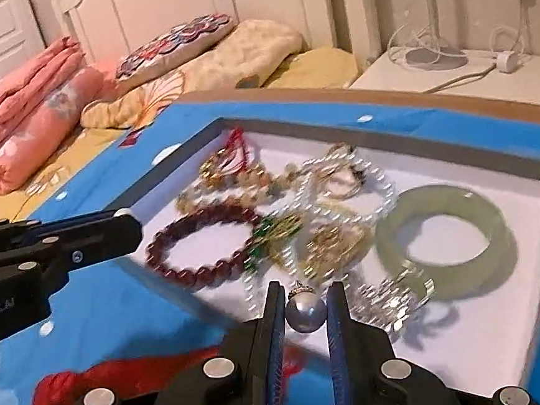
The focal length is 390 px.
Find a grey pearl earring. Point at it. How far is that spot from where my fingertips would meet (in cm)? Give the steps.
Where the fingertips would meet: at (304, 307), depth ≈ 12.9 cm
Grey pearl earring: at (303, 311), depth ≈ 12.4 cm
Forward = object depth − fingertip depth = 12.4 − 12.9 = -0.5 cm
Right of the fingertips ≈ -0.1 cm
Down from the fingertips ≈ 0.0 cm
Straight-line distance = √(forward² + right² + down²) = √((-0.5)² + (-0.1)² + 0.0²) = 0.5 cm
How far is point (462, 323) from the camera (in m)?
0.175
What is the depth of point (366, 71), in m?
0.878
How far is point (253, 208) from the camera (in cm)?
26.6
